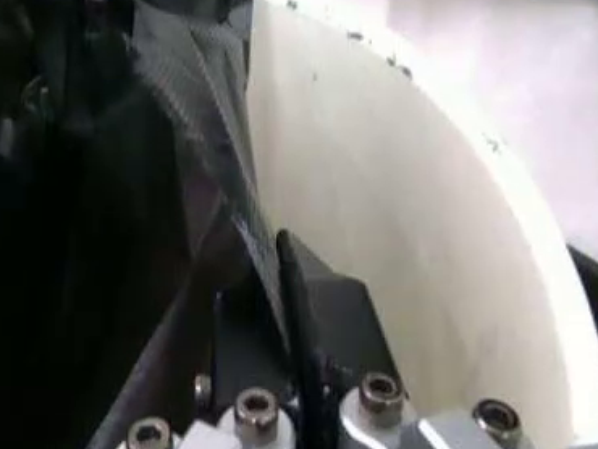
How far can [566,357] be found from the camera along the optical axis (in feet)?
0.612

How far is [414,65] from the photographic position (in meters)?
0.242

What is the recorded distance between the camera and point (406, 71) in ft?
0.788

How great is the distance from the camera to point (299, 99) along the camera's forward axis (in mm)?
262

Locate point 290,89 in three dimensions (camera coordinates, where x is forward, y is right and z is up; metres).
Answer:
(0.261, -0.006, 0.049)

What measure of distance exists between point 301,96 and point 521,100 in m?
0.275

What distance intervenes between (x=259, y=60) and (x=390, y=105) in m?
0.064

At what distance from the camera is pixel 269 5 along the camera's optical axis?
25.0 centimetres

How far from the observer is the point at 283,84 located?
0.856ft

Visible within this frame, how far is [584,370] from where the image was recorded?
0.184 m

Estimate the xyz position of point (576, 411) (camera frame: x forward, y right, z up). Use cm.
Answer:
(17.7, 8.6, -4.4)

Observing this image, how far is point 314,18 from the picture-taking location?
0.248 m

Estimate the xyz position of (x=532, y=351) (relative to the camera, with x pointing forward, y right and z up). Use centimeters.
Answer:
(19.8, 8.2, -3.4)

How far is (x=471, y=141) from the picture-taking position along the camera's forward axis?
22.7 cm
